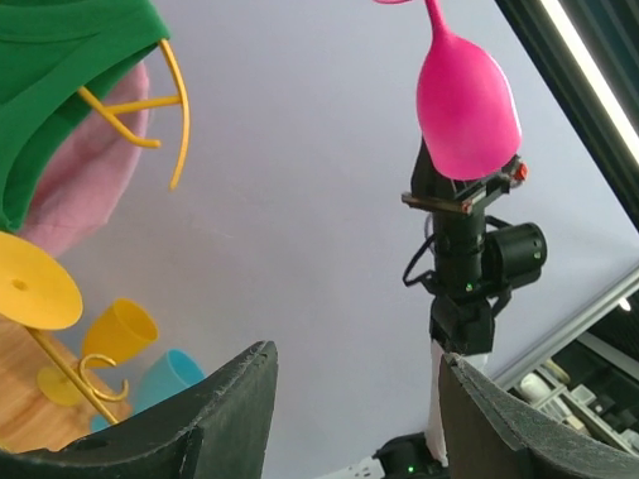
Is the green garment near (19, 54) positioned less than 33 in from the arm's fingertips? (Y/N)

Y

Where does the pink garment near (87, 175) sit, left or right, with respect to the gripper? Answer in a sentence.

With the gripper as reference, the pink garment near (87, 175) sits to the left.

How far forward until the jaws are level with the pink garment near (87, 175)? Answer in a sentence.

The along-axis distance from the fingertips to the pink garment near (87, 175) works out to 25.0 cm.

